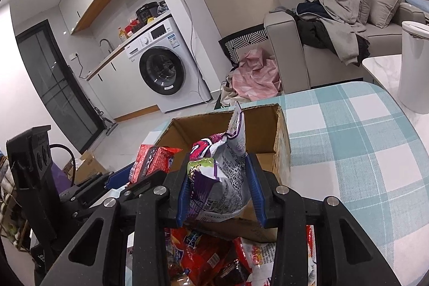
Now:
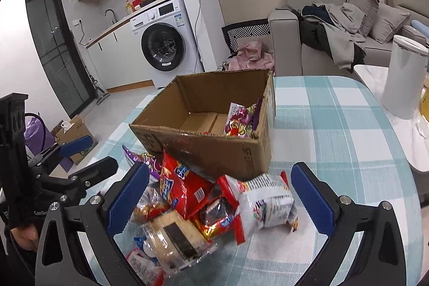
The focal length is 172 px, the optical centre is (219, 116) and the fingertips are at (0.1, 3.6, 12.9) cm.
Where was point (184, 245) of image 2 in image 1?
out of view
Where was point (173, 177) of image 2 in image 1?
[183, 247]
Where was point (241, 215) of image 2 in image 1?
[252, 284]
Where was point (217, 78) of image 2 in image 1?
[218, 119]
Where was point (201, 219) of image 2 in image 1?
[216, 284]
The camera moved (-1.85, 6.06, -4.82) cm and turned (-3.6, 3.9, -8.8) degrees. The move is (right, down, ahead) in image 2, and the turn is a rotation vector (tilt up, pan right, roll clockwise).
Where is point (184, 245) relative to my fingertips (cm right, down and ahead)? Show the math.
In image 1: out of view, so can't triangulate
Depth by eye ≈ 15.4 cm
Right of the camera ≈ -4.1 cm
Down from the camera ≈ 14.9 cm
Offset = (right, down, depth) - fingertips = (-4.1, 14.9, 15.4) - (0.1, 3.6, 12.9) = (-4.2, 11.3, 2.5) cm
Between the fingers? no
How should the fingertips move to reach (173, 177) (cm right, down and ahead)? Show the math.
In image 1: (183, 247)
Lens distortion: too large to triangulate
Depth by eye ≈ 21.6 cm
Right of the camera ≈ -6.3 cm
Down from the camera ≈ 8.3 cm
Offset = (right, down, depth) - fingertips = (-6.3, 8.3, 21.6) - (0.1, 3.6, 12.9) = (-6.4, 4.7, 8.7) cm
Between the fingers? no
